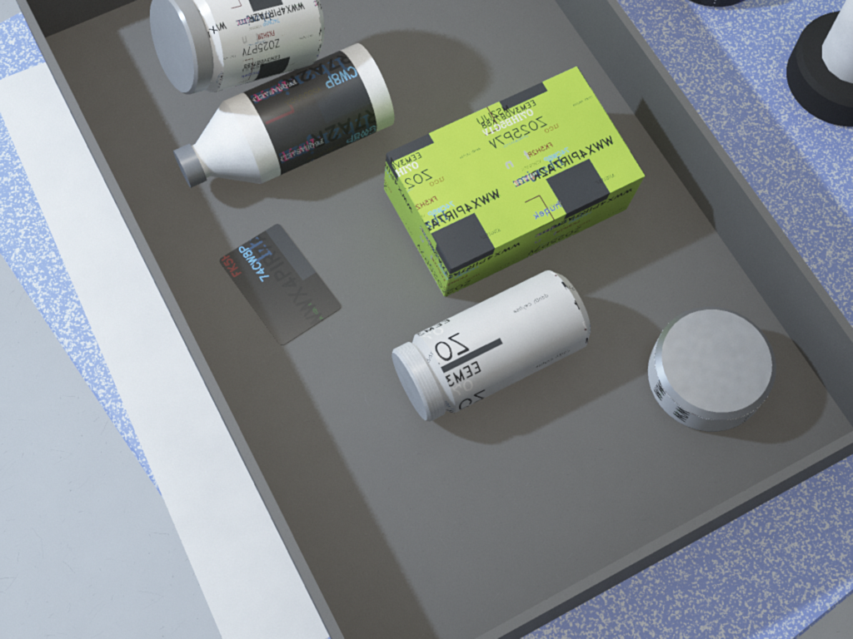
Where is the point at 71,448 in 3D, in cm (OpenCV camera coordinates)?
(-46.2, 16.9, 159.7)

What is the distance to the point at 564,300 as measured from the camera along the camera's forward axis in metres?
0.843

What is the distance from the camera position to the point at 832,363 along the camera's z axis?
2.819 ft

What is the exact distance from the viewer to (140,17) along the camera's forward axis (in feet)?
3.287

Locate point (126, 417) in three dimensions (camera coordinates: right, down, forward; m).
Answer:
(-0.214, 0.070, 0.872)

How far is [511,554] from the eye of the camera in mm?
835

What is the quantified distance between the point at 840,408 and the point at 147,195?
1.762 feet

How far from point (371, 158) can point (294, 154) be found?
0.073m

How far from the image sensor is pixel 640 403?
87.9 centimetres

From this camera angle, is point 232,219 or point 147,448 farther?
point 232,219

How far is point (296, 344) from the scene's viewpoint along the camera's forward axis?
0.893m

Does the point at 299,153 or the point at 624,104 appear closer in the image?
the point at 299,153

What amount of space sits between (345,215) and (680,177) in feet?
0.853

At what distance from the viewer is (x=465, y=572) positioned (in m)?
0.830

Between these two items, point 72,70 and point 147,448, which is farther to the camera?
point 72,70

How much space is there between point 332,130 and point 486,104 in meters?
0.139

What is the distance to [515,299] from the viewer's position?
0.846 m
